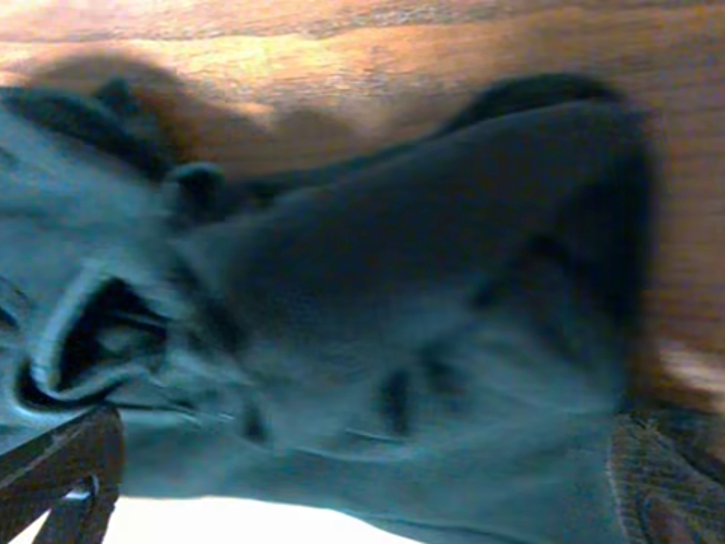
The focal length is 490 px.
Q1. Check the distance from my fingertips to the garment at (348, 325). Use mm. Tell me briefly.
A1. roughly 39 mm

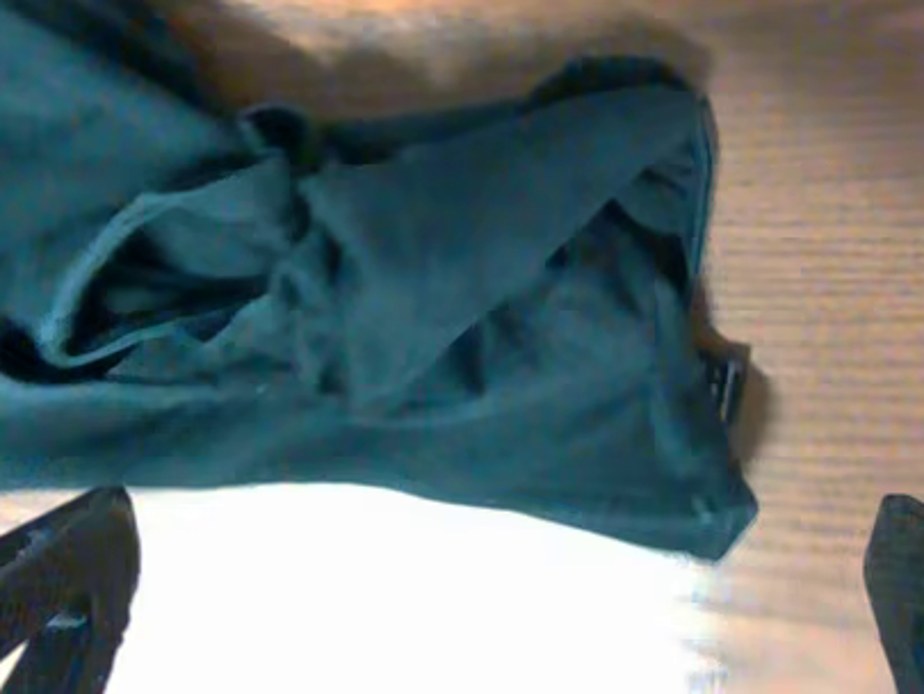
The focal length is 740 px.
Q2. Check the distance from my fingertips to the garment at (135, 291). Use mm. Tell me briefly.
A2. roughly 154 mm

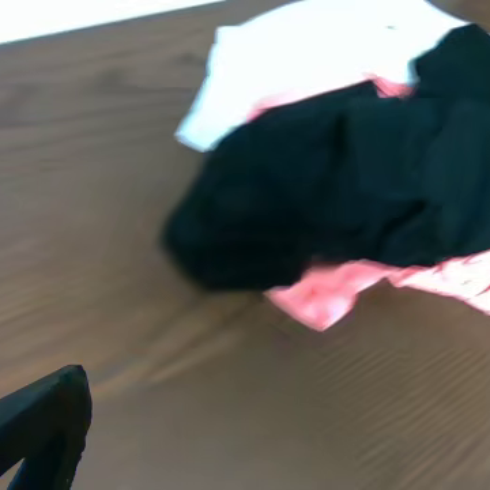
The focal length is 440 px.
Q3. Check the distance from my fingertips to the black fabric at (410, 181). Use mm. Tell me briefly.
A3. roughly 188 mm

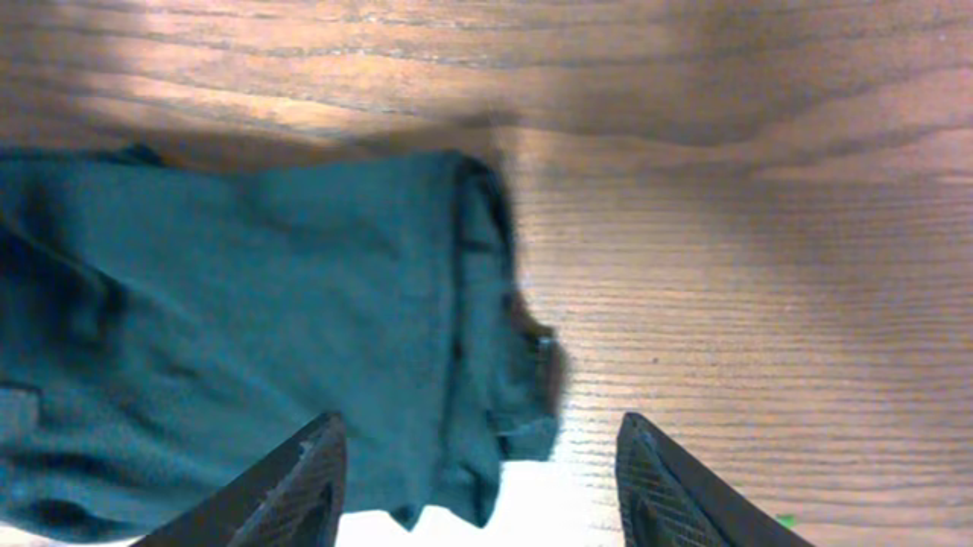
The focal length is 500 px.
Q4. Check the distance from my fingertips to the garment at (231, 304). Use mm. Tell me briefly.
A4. roughly 166 mm

